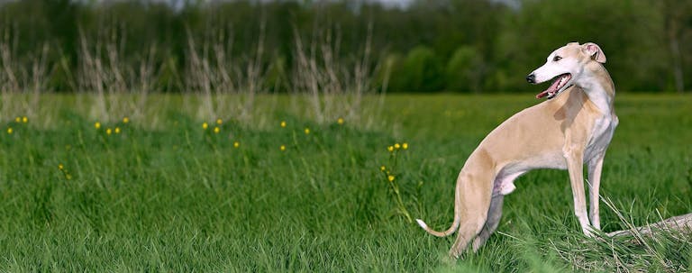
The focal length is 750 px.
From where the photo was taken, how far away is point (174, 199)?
6.92 m

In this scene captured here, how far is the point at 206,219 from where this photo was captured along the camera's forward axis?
256 inches

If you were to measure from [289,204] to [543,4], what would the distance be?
129ft

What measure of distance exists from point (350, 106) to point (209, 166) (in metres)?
3.38

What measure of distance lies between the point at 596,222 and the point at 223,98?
745cm

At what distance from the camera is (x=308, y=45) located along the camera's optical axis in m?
12.5

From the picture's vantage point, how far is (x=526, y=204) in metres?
6.50

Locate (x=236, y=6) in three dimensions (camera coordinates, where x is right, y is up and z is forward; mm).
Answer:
(-1970, 2335, 13422)

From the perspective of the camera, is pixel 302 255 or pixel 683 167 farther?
pixel 683 167

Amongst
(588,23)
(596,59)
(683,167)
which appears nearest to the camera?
(596,59)

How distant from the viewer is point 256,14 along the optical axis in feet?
44.4

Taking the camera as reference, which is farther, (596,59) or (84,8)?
(84,8)

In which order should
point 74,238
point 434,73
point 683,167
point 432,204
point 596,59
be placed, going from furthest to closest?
1. point 434,73
2. point 683,167
3. point 432,204
4. point 74,238
5. point 596,59

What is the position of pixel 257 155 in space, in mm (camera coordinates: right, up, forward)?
(-1030, -220, 8656)

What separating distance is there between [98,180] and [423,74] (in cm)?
4119

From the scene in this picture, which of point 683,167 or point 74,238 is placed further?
point 683,167

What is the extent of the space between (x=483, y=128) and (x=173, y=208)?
10385 mm

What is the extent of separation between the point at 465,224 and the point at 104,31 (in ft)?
28.8

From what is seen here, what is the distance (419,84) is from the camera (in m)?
47.6

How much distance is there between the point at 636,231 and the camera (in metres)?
4.39

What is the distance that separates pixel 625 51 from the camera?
37.0 metres

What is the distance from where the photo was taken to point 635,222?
18.9 feet

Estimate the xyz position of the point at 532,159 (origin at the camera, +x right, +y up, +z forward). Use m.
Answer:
(1.13, -0.14, 4.52)
